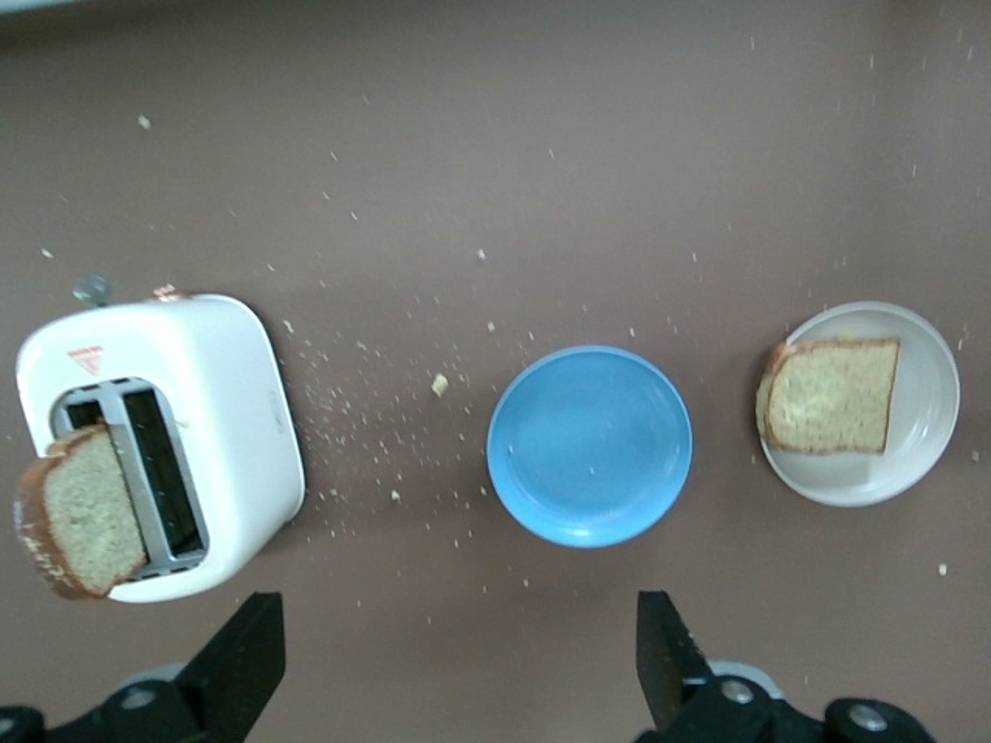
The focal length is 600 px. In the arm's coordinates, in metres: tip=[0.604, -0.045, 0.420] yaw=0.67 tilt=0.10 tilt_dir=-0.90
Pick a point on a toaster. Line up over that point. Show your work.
Toaster: at (217, 403)
Going straight down, the gripper lands at: (489, 359)
Gap right in the picture: about -0.199 m
Gap up in the picture: about -0.005 m
Picture right, in the arm's axes = (cos(yaw), sin(yaw)) = (cos(0.67), sin(0.67)) = (0.784, 0.621)
Picture up, in the arm's axes = (-sin(yaw), cos(yaw)) = (-0.621, 0.784)
Move = gap right * picture right + gap up * picture up = -0.199 * (0.784, 0.621) + (-0.005) * (-0.621, 0.784) = (-0.153, -0.127) m
Goal = tip + move = (0.604, -0.045) + (-0.153, -0.127) = (0.451, -0.172) m
Length of the move = sqrt((-0.153)^2 + (-0.127)^2) = 0.199 m
Lined up to begin with (within 0.02 m)? 0.199 >= 0.02, so no
